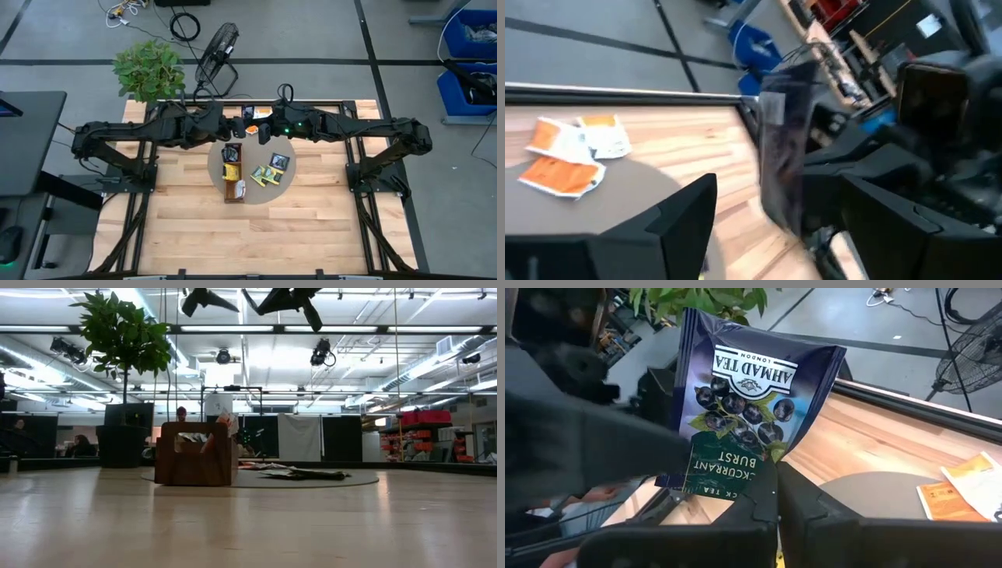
Is the gap between the camera and the glossy dark blue blackcurrant sachet @ x=745, y=404 smaller than 0.05 m? Write 1 for yes and 0 for no. -> 0
Distance from the glossy dark blue blackcurrant sachet @ x=745, y=404 to point x=649, y=339 (meters)? -> 1.245 m.
What's the depth to point x=740, y=307 (meters)? -> 0.338 m.
Would point x=644, y=458 be farther from the viewpoint than point x=641, y=365? Write 1 for yes and 0 for no. -> 0
Need depth of point x=732, y=367 from the camera. Answer in meters. -> 0.094 m.
Camera distance of point x=556, y=351 (meters)? -> 0.139 m.
Which would the camera see as farther away: point x=649, y=339 or point x=709, y=446? -> Point x=649, y=339.
